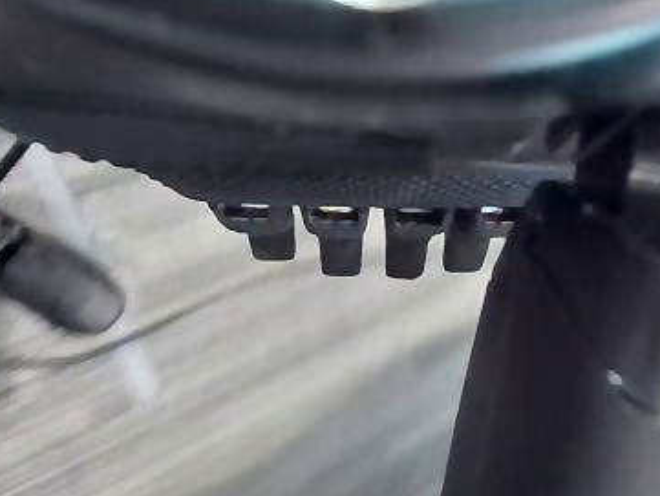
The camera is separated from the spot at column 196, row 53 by 54 mm.
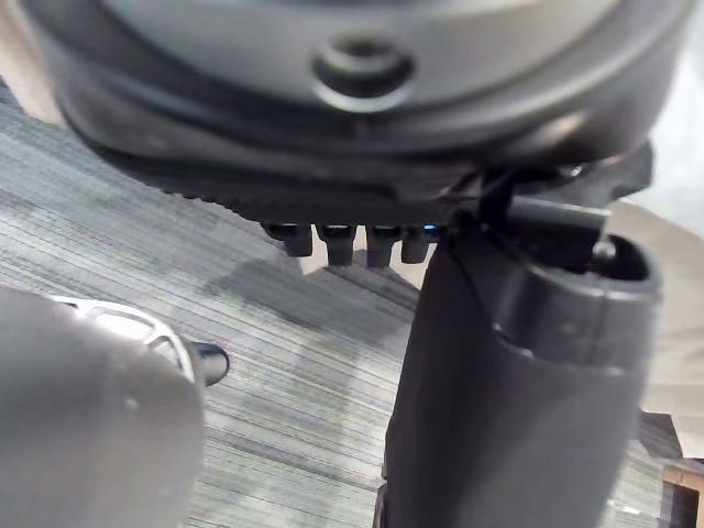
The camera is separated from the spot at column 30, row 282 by 481 mm.
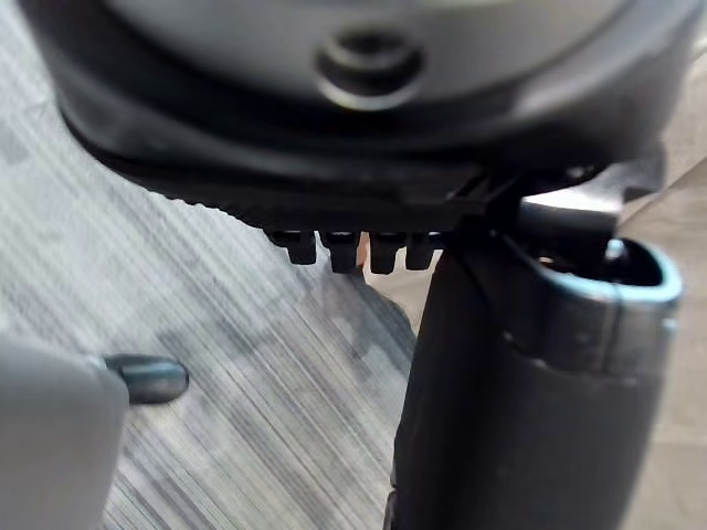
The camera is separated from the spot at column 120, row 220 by 536 mm.
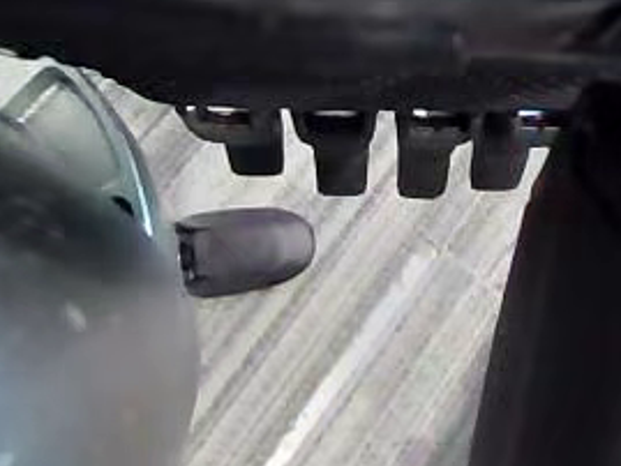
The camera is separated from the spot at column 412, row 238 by 617 mm.
